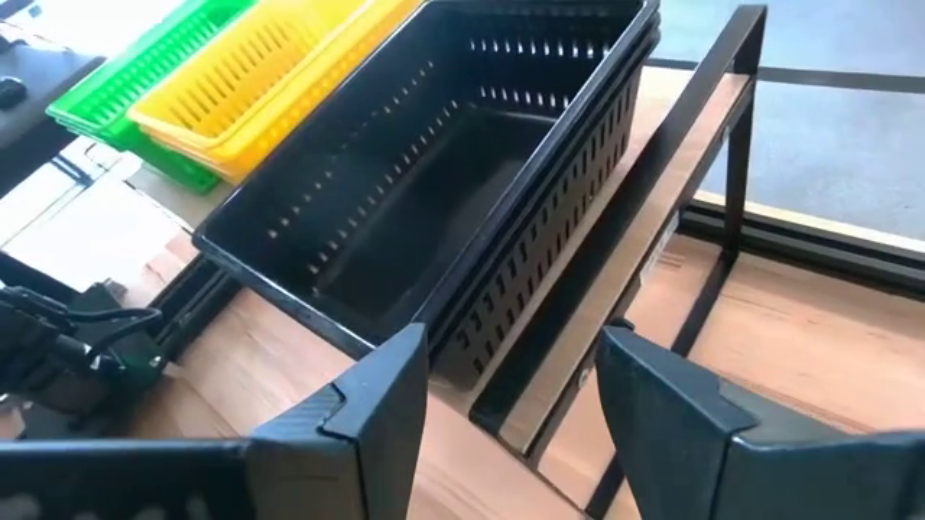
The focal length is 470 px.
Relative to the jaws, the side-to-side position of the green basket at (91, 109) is 290 millimetres left.
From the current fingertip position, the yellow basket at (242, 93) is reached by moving 160 millimetres left, 51 millimetres up and 223 millimetres forward.
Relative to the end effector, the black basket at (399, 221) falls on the left.
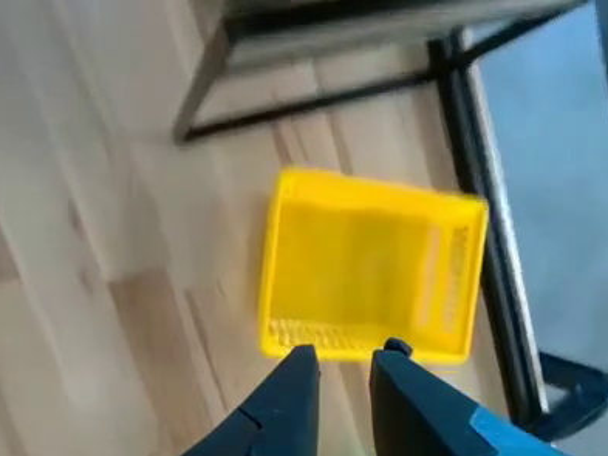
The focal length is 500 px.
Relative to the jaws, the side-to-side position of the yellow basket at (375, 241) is 44 millimetres right.
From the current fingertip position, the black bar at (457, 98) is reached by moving 107 millimetres right, 50 millimetres up and 308 millimetres forward.
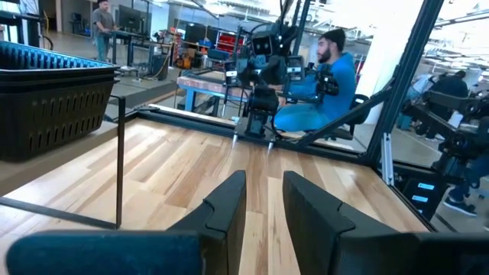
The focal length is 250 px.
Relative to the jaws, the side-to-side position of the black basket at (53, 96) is 147 millimetres left.
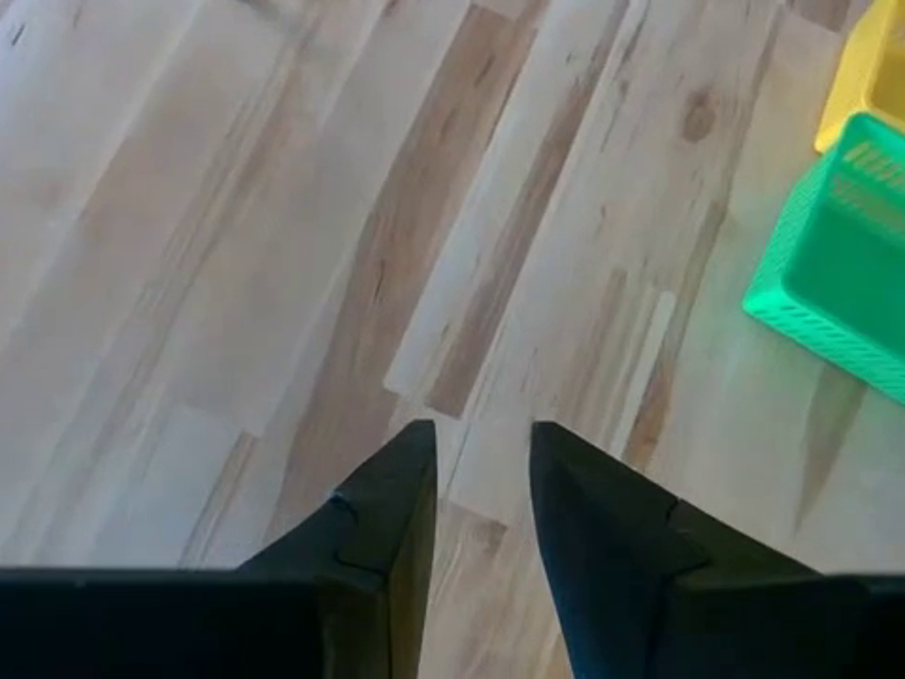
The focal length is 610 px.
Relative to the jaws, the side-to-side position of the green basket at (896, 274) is 262 millimetres right.
